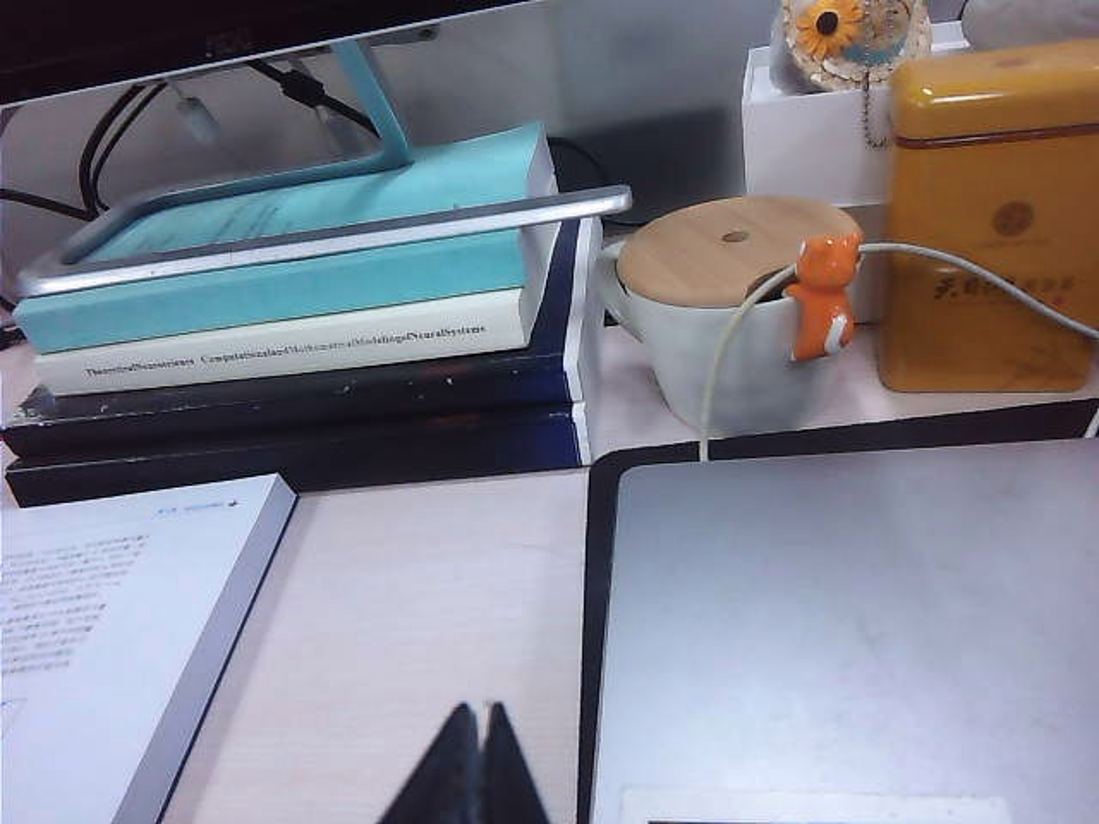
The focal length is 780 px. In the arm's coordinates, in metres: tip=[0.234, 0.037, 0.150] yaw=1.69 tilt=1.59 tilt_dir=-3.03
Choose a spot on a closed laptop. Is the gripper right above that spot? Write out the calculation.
Closed laptop: at (850, 627)
Going straight down, the gripper lands: below the image
Offset right in the image ≈ 0.074 m
Offset up in the image ≈ 0.103 m
Image right, in the arm's axes = (cos(yaw), sin(yaw)) = (cos(1.69), sin(1.69)) = (-0.119, 0.993)
Image up, in the arm's axes = (-sin(yaw), cos(yaw)) = (-0.993, -0.119)
Move = offset right · image right + offset up · image up = 0.074 · (-0.119, 0.993) + 0.103 · (-0.993, -0.119) = (-0.111, 0.061) m
Goal = tip + move = (0.234, 0.037) + (-0.111, 0.061) = (0.123, 0.098) m
Length of the move = √((-0.111)² + 0.061²) = 0.127 m
Lined up (within 0.02 m)? 0.127 ≥ 0.02, so no
